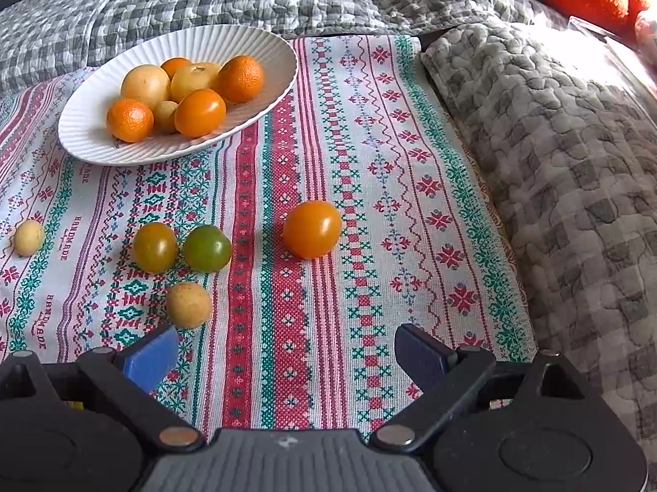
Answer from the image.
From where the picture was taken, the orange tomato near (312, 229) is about 20.0 cm away.
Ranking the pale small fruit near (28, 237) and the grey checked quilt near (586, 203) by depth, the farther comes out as the pale small fruit.
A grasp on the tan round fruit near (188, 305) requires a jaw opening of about 2.5 cm.
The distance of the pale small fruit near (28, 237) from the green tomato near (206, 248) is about 15.1 cm.
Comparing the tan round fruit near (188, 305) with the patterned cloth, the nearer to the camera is the tan round fruit.
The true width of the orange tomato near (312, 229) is 3.3 cm.
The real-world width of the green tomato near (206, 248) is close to 2.9 cm.
